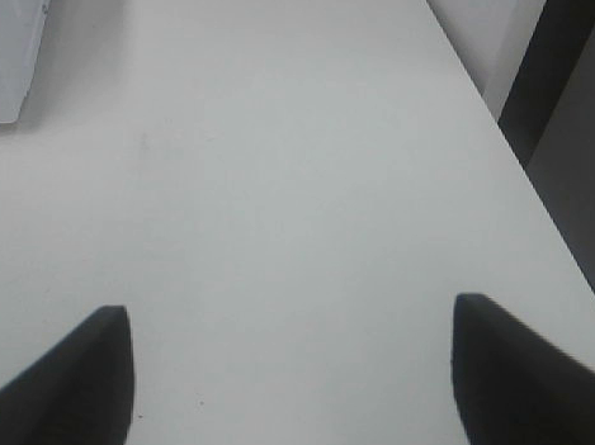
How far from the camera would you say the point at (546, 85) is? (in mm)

1539 mm

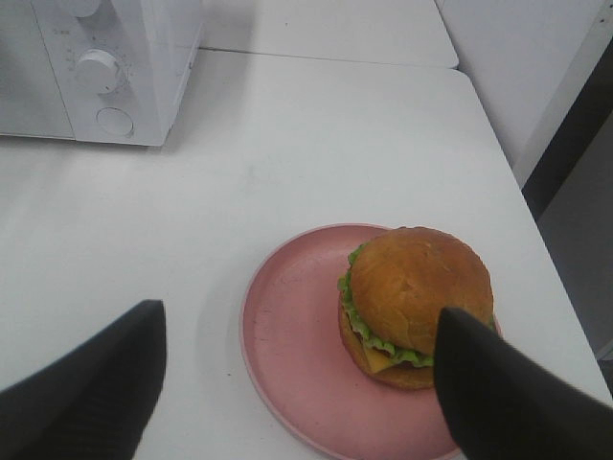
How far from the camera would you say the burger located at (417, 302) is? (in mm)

289 mm

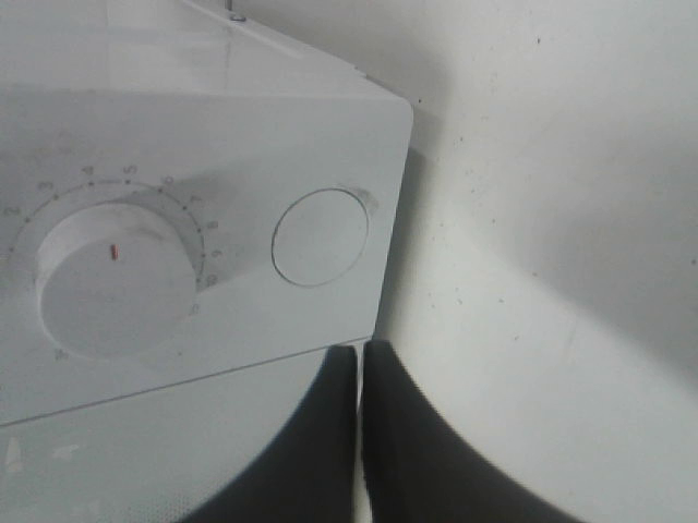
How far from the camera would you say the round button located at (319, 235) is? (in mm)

175 mm

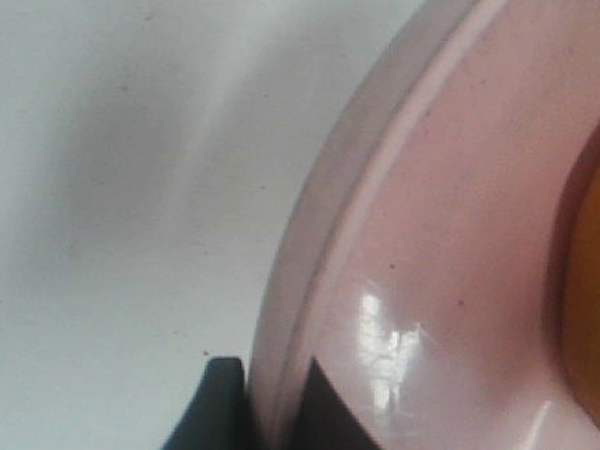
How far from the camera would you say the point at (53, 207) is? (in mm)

191 mm

